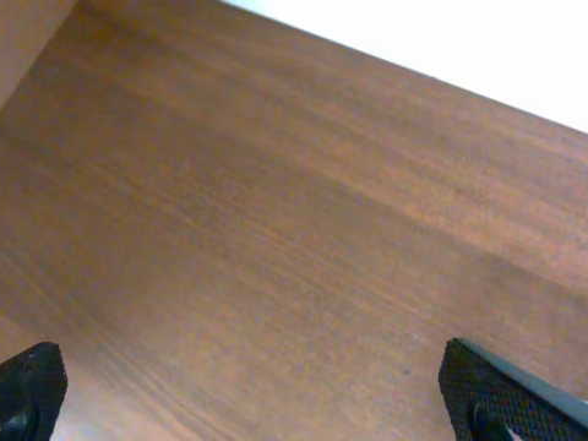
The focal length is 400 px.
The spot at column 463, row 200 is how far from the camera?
The estimated depth of the spot at column 463, row 200 from the camera is 0.39 meters.
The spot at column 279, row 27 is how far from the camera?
The estimated depth of the spot at column 279, row 27 from the camera is 0.46 meters.
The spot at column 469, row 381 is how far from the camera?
The estimated depth of the spot at column 469, row 381 from the camera is 0.09 meters.
